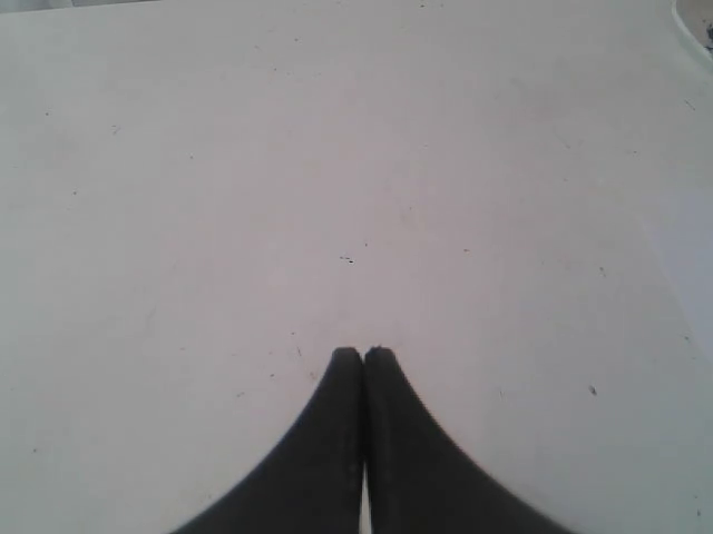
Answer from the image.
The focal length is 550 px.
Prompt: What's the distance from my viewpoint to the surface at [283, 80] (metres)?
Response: The depth is 0.484m.

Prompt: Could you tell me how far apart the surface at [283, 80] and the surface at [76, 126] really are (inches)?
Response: Around 6.9in.

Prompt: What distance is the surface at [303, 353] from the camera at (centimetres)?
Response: 27.7cm from the camera.

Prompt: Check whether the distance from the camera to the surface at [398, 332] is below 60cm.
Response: Yep

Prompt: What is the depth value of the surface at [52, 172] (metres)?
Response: Looks like 0.411m.

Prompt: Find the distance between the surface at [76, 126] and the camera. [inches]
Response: Around 18.0in.

